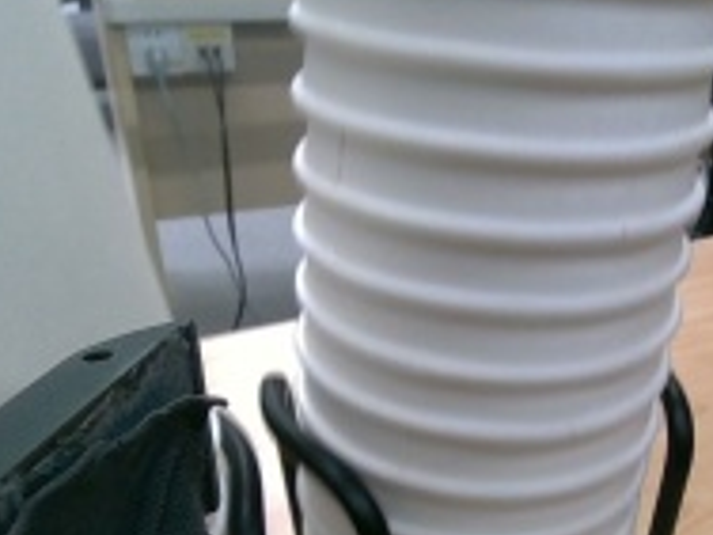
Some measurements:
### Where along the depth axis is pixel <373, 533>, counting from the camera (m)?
About 0.168 m

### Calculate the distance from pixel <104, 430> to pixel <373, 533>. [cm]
About 9.9 cm

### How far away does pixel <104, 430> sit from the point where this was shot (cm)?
About 8.1 cm

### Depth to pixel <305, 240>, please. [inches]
About 6.8 in

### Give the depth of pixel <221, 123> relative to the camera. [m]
About 1.599 m

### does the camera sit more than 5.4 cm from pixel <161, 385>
Yes

